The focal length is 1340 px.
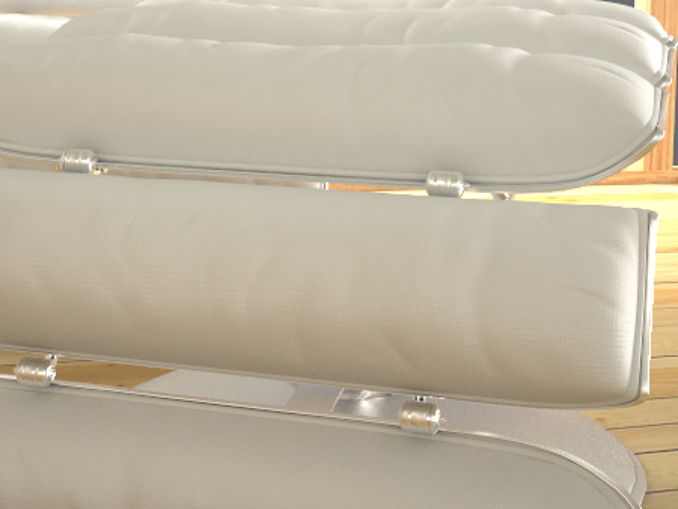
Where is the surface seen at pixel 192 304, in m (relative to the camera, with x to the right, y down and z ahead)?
(-0.10, 0.03, 0.88)

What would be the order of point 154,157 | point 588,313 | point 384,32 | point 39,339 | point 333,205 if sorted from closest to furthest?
point 588,313
point 333,205
point 39,339
point 154,157
point 384,32

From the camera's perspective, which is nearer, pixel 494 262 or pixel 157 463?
pixel 494 262

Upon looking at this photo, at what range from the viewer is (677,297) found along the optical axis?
2.02m

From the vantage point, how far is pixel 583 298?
2.71 ft

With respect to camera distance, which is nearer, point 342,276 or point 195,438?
point 342,276

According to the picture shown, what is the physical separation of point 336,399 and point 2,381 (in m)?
0.31

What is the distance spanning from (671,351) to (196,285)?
3.20ft

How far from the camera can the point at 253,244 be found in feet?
2.86

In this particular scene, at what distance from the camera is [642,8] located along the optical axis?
320cm

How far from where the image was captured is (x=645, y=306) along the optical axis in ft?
2.79

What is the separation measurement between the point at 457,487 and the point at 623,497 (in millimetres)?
101

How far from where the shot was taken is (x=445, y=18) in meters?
1.11

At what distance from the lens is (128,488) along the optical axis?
918 millimetres

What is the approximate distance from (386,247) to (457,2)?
488 millimetres

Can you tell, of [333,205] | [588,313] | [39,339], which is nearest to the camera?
[588,313]

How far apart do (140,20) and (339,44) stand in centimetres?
19

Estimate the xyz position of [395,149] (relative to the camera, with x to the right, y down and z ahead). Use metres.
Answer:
(0.04, -0.07, 0.95)

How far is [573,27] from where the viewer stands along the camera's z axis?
108 cm

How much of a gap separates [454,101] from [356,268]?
0.53ft

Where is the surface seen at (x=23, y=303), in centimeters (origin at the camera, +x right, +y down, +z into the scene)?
(-22, 3, 91)

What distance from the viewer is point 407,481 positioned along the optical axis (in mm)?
879

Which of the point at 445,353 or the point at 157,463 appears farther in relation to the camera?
the point at 157,463
